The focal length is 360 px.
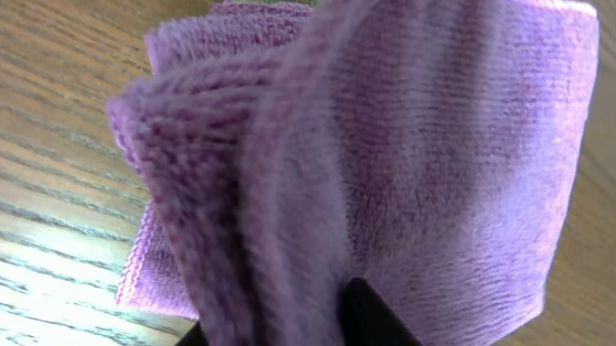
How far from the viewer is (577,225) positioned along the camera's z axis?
10.83 inches

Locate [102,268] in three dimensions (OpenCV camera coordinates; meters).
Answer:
(-0.094, 0.044, 0.161)

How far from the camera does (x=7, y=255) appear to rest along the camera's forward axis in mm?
147

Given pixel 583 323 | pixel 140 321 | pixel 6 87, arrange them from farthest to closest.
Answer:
pixel 583 323 → pixel 140 321 → pixel 6 87

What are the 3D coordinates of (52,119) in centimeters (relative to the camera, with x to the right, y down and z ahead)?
(-10.8, -2.3, 14.6)

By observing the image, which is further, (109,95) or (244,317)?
(109,95)

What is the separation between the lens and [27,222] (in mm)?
148

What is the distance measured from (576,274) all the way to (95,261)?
0.33m

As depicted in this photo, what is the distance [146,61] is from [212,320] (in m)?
0.13

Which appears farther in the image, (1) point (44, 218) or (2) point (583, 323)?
(2) point (583, 323)

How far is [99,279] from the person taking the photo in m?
0.16

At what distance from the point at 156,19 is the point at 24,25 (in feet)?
0.17

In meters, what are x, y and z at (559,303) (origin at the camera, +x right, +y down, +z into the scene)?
(0.190, 0.099, 0.276)

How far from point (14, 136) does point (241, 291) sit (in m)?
0.14

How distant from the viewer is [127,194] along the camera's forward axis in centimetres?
16.0

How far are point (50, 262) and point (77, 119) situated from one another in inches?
2.52

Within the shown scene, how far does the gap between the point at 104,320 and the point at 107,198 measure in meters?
0.06

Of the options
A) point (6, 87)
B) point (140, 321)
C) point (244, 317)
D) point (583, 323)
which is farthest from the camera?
point (583, 323)

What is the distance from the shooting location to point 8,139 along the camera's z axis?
142mm

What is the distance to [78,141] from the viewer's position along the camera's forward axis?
0.494 ft

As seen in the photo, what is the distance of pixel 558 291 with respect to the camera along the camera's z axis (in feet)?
0.90

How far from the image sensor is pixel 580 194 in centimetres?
27.3
